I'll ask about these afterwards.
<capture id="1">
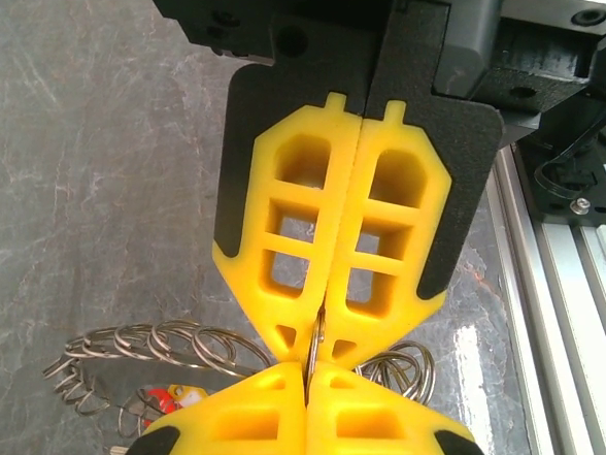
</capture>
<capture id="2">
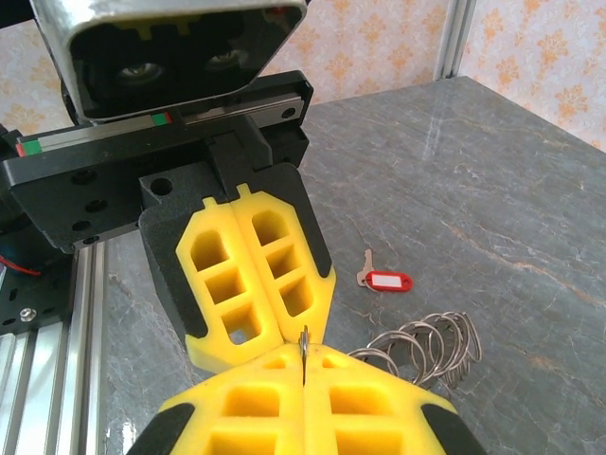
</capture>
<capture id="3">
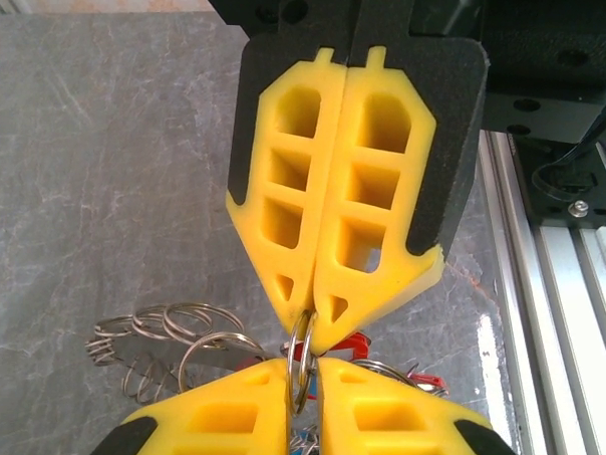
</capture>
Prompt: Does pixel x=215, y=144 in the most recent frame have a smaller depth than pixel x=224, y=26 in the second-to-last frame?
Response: No.

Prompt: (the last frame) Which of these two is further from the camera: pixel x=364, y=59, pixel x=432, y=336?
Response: pixel x=432, y=336

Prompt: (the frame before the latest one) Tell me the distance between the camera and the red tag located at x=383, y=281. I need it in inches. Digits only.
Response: 15.0

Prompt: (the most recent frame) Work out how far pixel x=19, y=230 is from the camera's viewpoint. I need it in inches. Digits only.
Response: 14.0

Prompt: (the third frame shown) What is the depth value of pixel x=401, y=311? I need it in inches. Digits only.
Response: 11.3

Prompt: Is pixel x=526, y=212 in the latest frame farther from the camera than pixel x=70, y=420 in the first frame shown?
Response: Yes.

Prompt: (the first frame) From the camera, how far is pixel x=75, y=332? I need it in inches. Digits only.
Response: 10.6

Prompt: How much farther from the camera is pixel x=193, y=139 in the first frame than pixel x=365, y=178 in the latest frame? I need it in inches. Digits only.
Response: 11.7

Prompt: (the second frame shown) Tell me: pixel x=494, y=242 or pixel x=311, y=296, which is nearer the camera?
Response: pixel x=311, y=296

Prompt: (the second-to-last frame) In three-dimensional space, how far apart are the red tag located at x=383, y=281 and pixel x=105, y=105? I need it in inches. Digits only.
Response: 12.9

